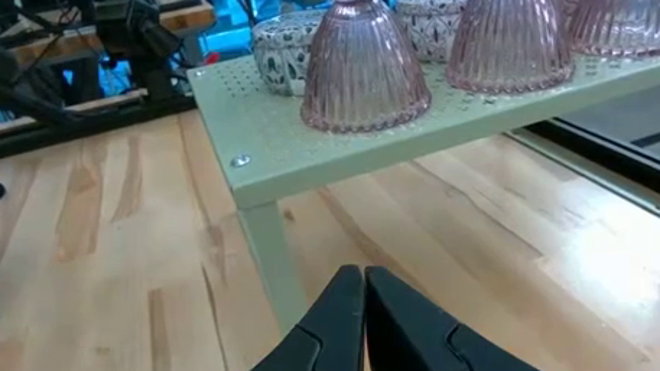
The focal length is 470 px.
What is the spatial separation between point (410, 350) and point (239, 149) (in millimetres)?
176

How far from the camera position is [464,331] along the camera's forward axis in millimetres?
72

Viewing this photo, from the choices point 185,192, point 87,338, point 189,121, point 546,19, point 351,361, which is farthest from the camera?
point 189,121

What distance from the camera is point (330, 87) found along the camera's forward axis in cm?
22.6

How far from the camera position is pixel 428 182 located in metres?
0.444

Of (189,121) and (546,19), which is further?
(189,121)

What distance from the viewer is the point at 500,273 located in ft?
1.060

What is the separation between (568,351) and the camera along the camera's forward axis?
0.855 ft

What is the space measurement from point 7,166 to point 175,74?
265 millimetres

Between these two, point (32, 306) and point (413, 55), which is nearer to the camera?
point (413, 55)

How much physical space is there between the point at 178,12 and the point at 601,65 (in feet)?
5.505

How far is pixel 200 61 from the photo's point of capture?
6.160ft

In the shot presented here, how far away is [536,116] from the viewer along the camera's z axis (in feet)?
0.775

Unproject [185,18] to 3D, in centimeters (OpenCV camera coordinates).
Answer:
(-51.0, -59.1, 168.1)

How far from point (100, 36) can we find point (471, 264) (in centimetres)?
59.1

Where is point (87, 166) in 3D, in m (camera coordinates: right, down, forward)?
(-0.310, -0.024, 0.595)

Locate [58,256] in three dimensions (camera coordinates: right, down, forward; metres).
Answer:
(-0.247, 0.064, 0.420)

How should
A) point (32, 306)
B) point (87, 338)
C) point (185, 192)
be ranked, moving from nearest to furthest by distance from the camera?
point (87, 338) < point (32, 306) < point (185, 192)

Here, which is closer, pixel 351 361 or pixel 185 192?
pixel 351 361

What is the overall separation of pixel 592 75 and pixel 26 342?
40.3cm

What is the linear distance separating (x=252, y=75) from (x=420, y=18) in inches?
4.94

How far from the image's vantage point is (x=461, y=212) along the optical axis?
1.286ft

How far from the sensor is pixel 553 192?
40.0 cm
